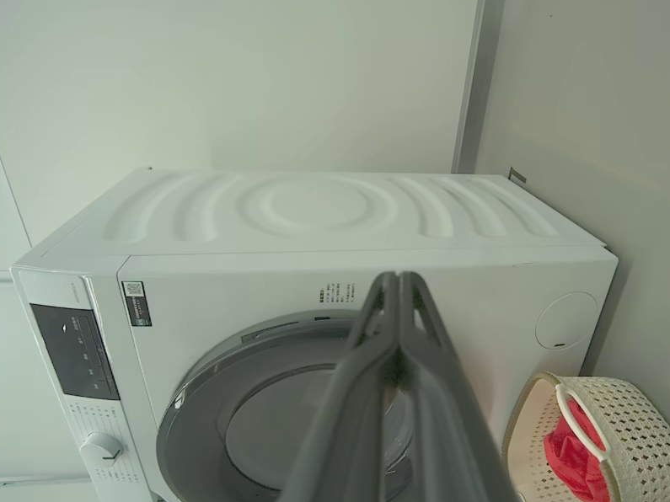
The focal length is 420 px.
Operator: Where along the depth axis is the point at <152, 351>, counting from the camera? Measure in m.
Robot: Looks like 0.382 metres.
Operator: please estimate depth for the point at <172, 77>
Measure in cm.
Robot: I'd say 66.1 centimetres.
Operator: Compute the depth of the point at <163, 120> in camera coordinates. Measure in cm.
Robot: The depth is 69.4 centimetres.
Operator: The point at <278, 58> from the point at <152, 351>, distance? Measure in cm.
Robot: I get 48.7 centimetres.
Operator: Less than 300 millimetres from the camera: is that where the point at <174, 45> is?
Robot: no
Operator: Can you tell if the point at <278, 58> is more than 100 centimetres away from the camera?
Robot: no
